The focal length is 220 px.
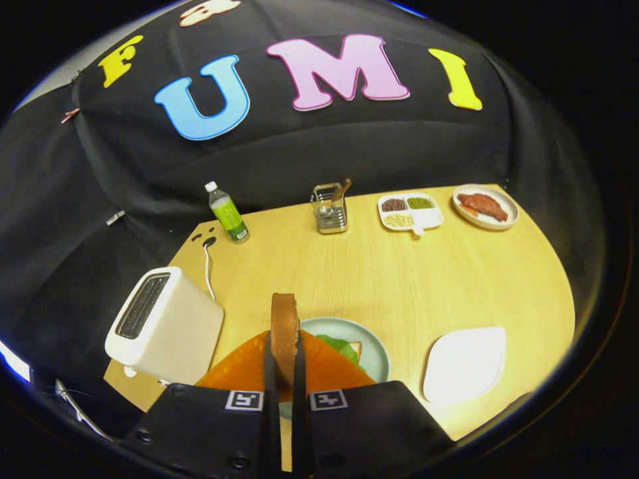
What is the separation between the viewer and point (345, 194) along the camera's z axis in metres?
0.719

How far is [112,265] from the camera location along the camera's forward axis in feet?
2.216

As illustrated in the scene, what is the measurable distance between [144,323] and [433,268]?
0.510 m

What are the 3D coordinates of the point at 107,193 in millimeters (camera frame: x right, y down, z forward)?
(-1002, -278, 655)

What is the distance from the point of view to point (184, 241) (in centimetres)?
92.6

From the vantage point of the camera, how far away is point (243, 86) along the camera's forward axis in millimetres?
460

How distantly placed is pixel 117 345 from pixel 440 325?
1.655 ft

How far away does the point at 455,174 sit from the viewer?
2.041ft

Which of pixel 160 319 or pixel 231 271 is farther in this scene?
pixel 231 271

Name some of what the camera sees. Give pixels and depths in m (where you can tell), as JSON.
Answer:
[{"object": "metal utensil holder", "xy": [329, 207], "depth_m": 0.518}, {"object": "white toaster", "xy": [164, 326], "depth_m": 0.224}, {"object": "pale green plate", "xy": [374, 343], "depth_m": 0.291}, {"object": "white tray", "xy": [464, 362]}, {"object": "leafy greens", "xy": [341, 348]}, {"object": "green-labelled bottle", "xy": [229, 213], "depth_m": 0.572}]

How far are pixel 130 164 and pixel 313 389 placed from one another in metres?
1.063

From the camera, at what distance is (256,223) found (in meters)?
0.689

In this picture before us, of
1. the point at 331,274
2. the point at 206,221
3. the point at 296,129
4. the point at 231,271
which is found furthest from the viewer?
the point at 206,221

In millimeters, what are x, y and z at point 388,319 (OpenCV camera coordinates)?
(120, 151, 332)

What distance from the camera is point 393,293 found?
373 millimetres

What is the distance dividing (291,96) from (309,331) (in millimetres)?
664

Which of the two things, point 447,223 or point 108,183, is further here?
point 108,183

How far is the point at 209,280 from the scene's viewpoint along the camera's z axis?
1.629ft
